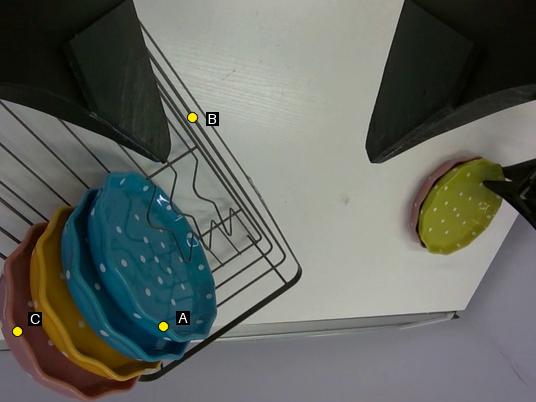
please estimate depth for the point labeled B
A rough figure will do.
About 16 in

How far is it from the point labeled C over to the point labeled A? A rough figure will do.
About 4 in

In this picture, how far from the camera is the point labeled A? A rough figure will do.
About 11 in

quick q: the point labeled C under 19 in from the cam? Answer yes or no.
Yes

